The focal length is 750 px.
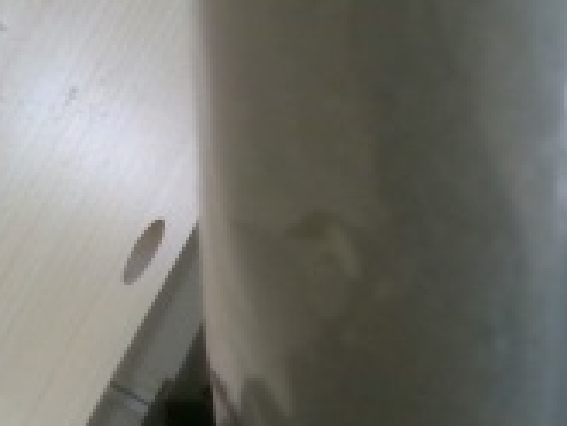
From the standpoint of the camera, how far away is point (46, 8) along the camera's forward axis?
11.41 inches

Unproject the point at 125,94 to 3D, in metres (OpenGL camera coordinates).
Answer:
(-0.077, 0.058, -0.387)

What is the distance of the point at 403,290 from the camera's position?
60mm

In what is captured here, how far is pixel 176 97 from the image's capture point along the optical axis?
1.488 feet

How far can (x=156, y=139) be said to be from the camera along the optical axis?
1.498 ft

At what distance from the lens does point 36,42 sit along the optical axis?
295mm

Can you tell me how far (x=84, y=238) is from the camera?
1.425ft

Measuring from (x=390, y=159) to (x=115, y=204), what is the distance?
0.407 metres

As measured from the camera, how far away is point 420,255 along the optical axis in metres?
0.059

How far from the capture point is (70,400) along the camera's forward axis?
56.8 centimetres

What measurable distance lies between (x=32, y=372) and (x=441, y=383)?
1.465ft

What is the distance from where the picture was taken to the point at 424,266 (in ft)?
0.195

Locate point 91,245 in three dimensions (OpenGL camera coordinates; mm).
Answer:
(-111, -20, -448)

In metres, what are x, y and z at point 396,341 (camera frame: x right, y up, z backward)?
(0.009, -0.011, -0.061)
